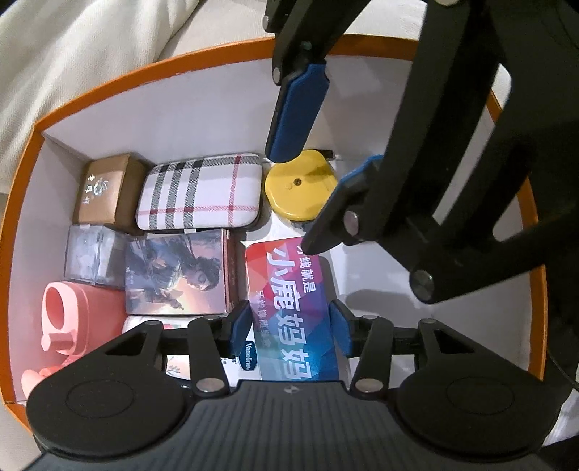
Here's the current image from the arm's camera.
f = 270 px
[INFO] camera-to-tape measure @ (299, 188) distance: 17cm
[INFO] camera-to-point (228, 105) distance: 14cm
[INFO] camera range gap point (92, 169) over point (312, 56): 10cm
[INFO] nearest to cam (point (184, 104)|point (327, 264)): point (184, 104)
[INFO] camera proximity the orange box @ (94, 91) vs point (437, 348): point (437, 348)
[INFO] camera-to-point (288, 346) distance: 13cm
